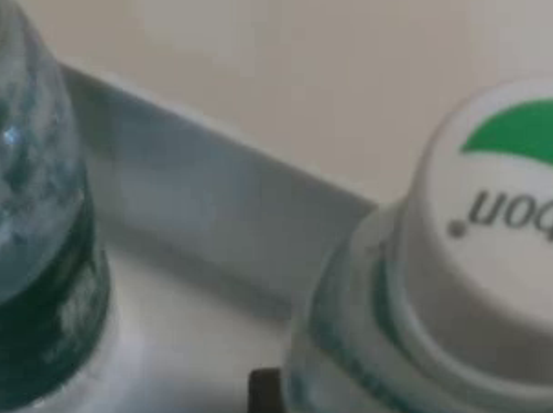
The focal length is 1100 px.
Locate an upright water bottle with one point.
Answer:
(509, 340)

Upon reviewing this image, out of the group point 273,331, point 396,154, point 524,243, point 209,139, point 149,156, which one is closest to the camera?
point 524,243

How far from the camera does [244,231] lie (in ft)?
0.962

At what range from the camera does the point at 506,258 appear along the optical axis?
12.1cm

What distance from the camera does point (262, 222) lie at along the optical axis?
28.4cm

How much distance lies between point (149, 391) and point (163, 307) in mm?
25

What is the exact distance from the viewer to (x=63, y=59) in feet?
0.853

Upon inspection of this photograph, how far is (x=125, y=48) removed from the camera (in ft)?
1.188

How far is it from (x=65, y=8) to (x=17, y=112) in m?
0.189

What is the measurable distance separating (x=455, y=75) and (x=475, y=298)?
25.3cm

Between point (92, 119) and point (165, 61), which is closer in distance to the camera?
point (92, 119)

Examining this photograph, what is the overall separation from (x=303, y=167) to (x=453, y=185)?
12.9 centimetres

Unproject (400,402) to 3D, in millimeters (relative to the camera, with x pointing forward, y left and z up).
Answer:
(138, -15, -25)

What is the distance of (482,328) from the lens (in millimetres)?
122

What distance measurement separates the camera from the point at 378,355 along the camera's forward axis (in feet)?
0.454

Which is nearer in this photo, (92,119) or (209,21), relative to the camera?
(92,119)

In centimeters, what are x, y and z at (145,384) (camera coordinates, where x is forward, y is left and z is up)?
(30.7, 3.6, -5.0)

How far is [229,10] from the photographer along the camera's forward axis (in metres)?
0.372
